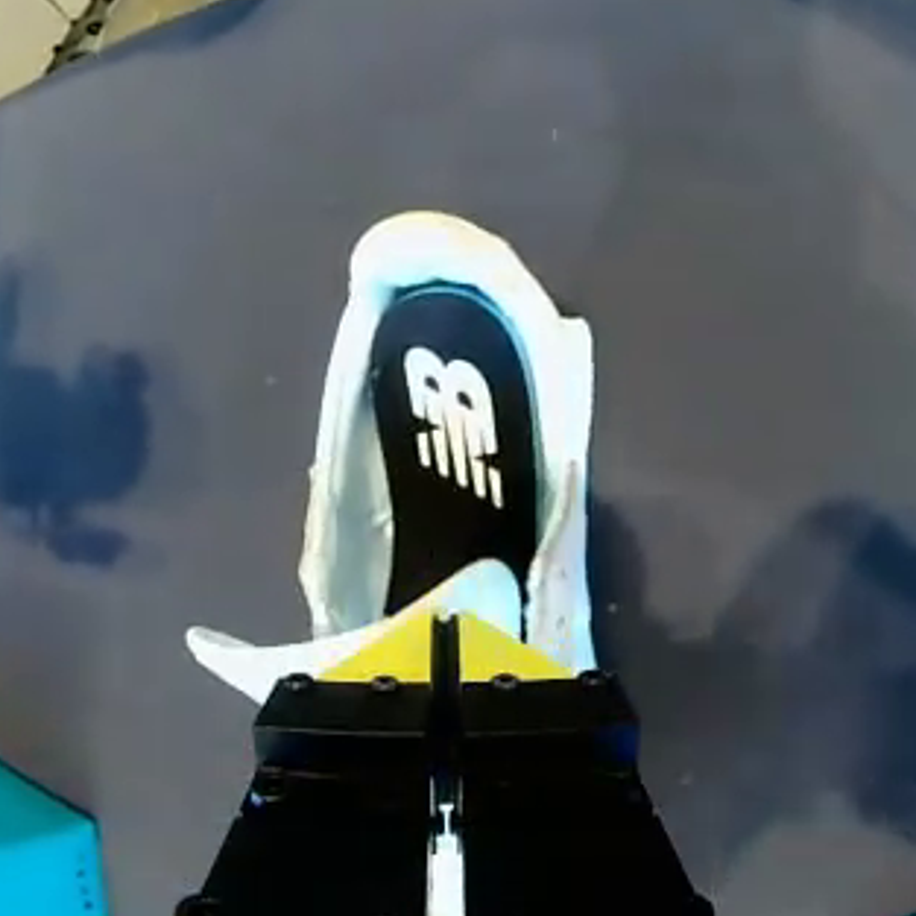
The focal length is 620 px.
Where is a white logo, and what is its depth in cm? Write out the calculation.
Pixel: (449, 399)
Edges: (421, 434), (493, 422)
Apparent size = √((493 - 421)² + (434 - 422)²) = 73 px
Physical size ≈ 2.6 cm
Distance = focal length × physical size / apparent size = 620 × 2.6 / 73 = 22.1 cm
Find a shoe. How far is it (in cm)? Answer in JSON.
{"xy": [449, 463], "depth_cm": 21.2}
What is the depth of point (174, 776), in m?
0.262
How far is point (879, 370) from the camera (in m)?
0.238
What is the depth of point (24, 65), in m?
1.749
